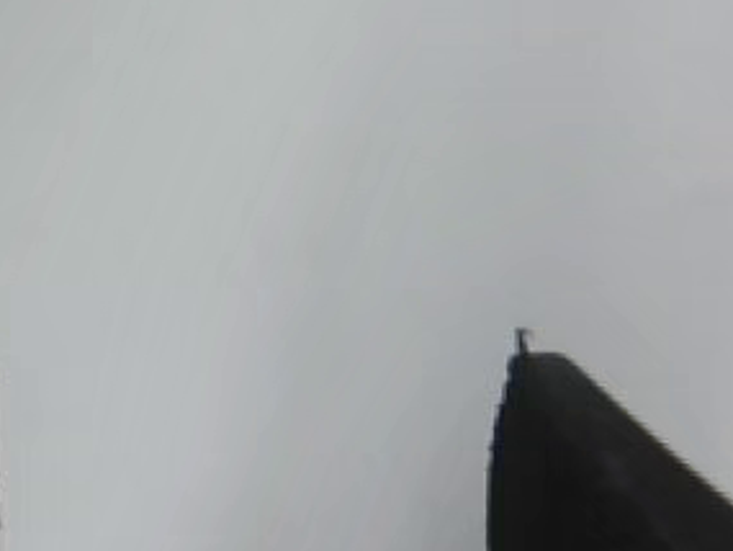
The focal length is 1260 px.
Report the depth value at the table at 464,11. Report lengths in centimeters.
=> around 42.9 centimeters
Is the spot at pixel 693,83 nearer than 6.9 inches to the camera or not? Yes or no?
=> no
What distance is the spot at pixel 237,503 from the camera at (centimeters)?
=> around 37.1 centimeters
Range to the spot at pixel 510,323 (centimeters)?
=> around 39.6 centimeters
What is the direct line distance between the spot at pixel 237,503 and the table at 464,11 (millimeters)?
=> around 181 millimeters
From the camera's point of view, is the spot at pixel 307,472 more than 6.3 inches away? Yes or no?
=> yes
